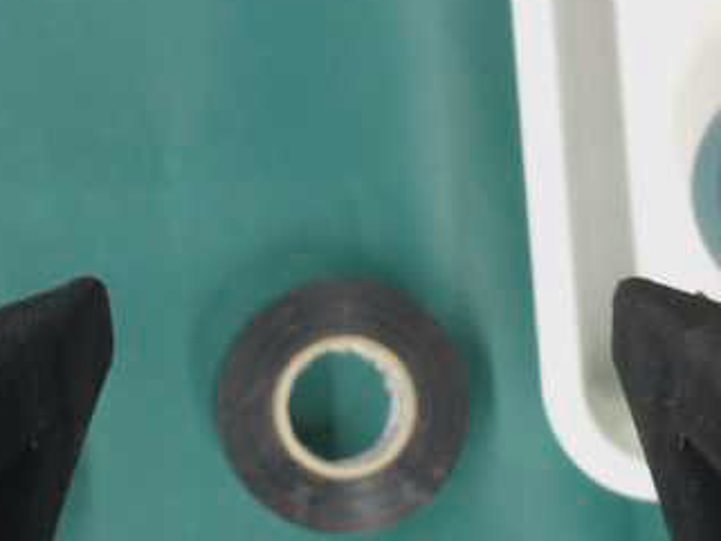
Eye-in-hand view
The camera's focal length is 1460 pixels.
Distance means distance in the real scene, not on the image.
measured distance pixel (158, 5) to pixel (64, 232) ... 2.6 inches.
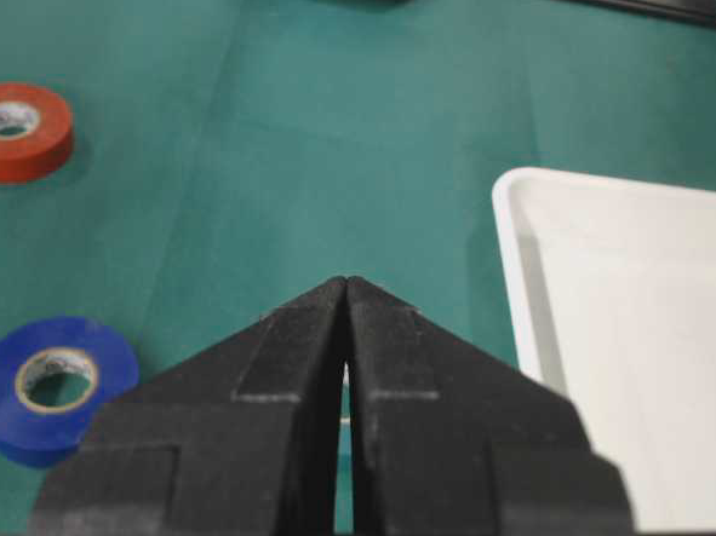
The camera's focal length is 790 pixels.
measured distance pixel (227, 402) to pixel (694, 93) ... 26.3 inches.
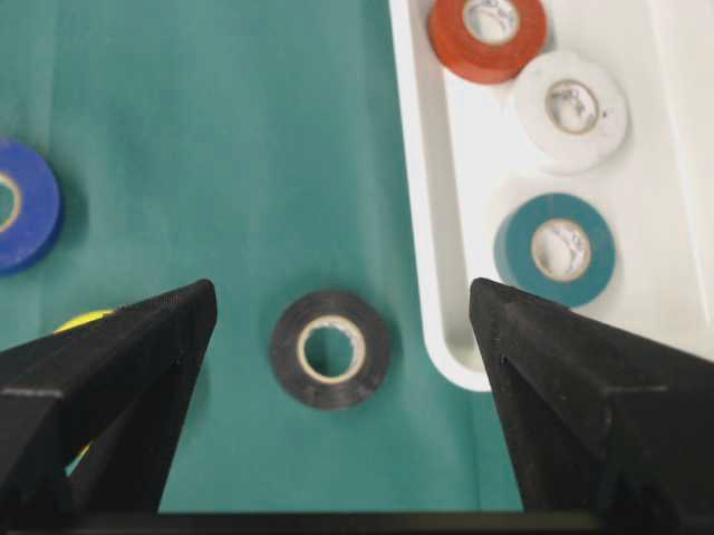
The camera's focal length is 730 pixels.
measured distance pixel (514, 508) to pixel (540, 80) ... 10.1 inches.
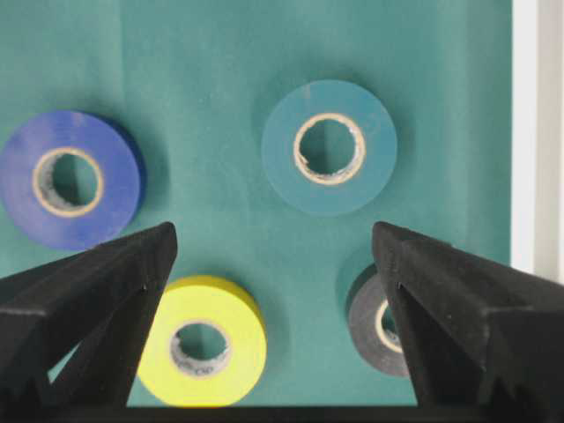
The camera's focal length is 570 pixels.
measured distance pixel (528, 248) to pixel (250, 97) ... 6.3 inches.
